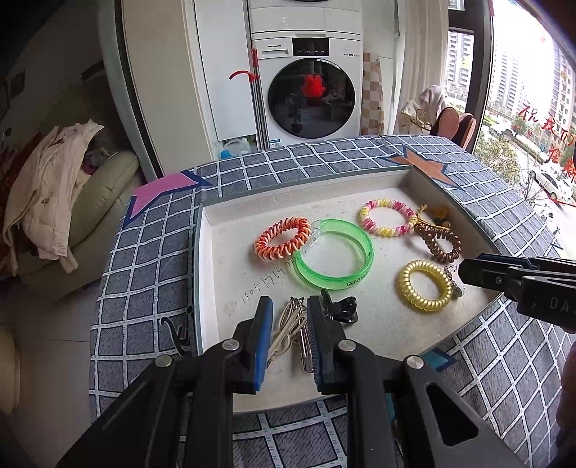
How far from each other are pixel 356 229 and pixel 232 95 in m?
1.143

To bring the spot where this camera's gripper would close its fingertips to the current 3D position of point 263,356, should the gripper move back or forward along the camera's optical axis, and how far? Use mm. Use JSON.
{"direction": "back", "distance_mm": 58}

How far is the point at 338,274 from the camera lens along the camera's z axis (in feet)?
0.649

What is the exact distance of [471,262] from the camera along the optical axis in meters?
0.120

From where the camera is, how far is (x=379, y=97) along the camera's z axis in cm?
109.6

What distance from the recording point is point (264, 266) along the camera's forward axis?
210 millimetres

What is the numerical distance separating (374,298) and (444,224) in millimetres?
142

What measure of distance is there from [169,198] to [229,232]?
0.157 m

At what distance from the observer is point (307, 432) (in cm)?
11.4

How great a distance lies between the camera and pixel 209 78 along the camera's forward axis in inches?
33.50

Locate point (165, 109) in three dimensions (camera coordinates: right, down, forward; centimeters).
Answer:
(-51.3, -56.3, 67.9)

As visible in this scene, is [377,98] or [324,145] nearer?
[324,145]

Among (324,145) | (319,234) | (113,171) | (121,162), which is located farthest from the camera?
(121,162)

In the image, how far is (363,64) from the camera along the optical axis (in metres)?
0.921

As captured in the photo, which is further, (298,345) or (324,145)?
(324,145)

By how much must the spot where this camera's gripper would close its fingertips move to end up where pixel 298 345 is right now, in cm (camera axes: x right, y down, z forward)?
(0.7, 4.1, 2.7)

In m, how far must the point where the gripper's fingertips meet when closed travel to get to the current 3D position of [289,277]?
0.070

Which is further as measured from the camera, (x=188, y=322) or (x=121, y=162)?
(x=121, y=162)

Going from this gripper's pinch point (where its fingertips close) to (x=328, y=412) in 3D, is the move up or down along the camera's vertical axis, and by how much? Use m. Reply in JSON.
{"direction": "down", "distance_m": 0.083}

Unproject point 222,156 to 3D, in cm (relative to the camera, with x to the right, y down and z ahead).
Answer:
(-36.7, -48.7, 109.3)

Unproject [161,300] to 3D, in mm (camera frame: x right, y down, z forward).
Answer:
(-131, 55, 194)

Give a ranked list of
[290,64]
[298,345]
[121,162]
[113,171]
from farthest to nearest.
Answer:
[290,64] > [121,162] > [113,171] > [298,345]

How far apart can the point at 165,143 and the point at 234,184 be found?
75.6 cm

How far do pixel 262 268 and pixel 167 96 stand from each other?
0.891 metres

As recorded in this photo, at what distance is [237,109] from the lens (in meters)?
1.027

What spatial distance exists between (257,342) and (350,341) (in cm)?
3.6

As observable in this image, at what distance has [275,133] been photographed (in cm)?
114.0
